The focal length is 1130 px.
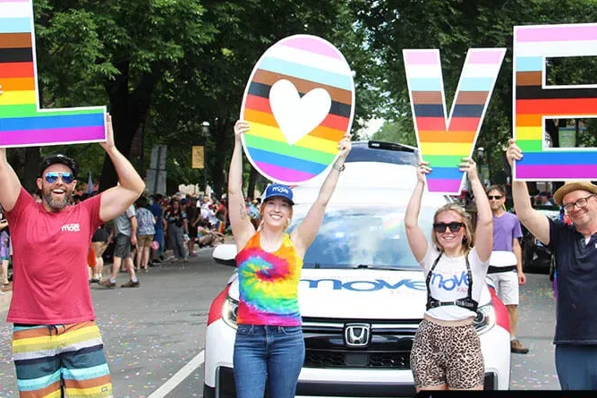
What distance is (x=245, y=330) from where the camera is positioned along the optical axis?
19.5 feet

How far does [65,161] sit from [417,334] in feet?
6.81

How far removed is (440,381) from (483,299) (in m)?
1.62

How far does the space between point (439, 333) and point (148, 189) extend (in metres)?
30.0

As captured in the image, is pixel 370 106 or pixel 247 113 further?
pixel 370 106

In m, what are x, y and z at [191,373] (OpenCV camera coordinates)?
(-1.04, 1.70, 11.07)

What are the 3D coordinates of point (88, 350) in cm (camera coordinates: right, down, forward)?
(-108, 78, 585)

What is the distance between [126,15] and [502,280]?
14311mm

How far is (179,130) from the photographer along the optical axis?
154 feet

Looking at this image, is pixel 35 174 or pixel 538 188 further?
pixel 538 188

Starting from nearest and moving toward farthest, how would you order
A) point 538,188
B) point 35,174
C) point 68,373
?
1. point 68,373
2. point 35,174
3. point 538,188

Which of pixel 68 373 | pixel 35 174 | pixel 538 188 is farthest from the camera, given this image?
pixel 538 188

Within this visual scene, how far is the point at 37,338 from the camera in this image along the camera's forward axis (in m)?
5.75

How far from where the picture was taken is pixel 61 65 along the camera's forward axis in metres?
22.2

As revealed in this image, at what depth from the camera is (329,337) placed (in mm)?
7095

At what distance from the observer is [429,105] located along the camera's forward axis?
6.51m

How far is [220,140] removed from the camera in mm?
55186

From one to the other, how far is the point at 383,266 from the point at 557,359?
2.29m

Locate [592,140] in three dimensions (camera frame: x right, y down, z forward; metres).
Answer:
(10.18, -2.02, 38.92)

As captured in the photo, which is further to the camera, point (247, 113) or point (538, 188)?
point (538, 188)

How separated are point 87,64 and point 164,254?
12.2m

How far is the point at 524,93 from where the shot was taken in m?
6.27

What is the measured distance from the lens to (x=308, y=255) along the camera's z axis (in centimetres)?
814
